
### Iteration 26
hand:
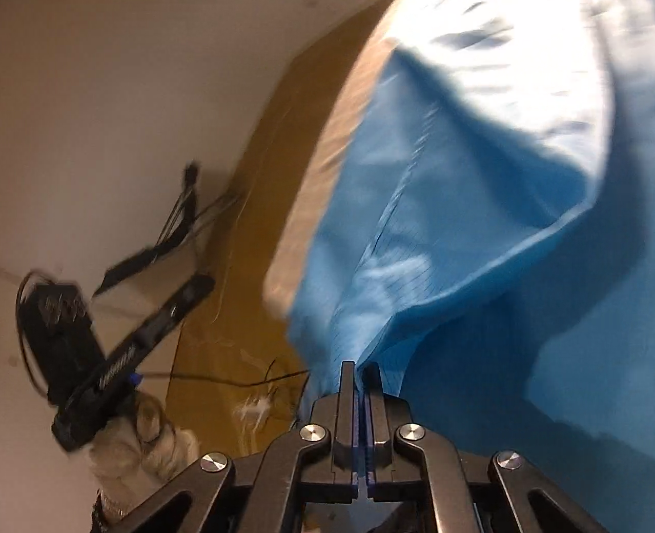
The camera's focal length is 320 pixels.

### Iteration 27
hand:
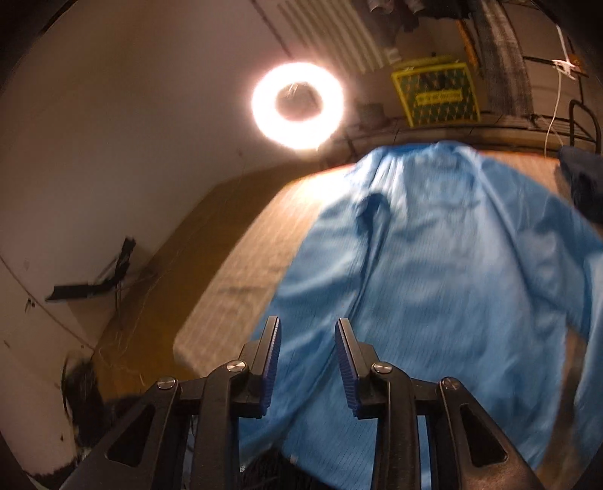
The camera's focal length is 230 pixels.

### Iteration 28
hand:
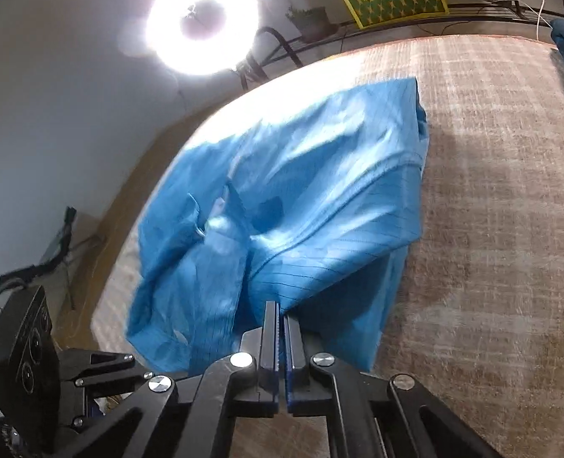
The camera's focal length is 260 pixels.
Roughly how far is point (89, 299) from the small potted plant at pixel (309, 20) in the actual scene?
The distance is about 1974 millimeters.

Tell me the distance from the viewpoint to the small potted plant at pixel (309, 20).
About 788 millimeters.

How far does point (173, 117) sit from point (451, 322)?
Just about 2633 millimeters.

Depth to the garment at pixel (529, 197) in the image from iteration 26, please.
The garment at pixel (529, 197) in the image from iteration 26 sits about 123 millimeters away.

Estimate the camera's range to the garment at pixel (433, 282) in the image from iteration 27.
Depth: 248 millimeters.

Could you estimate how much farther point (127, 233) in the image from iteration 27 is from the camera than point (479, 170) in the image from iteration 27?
1578 millimeters more distance.

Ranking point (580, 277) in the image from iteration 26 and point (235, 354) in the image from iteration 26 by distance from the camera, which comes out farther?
Looks like point (235, 354) in the image from iteration 26.

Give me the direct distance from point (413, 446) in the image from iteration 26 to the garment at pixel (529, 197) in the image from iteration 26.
Estimated: 120 millimeters.

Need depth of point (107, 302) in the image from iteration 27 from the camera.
Maybe 1691 millimeters.

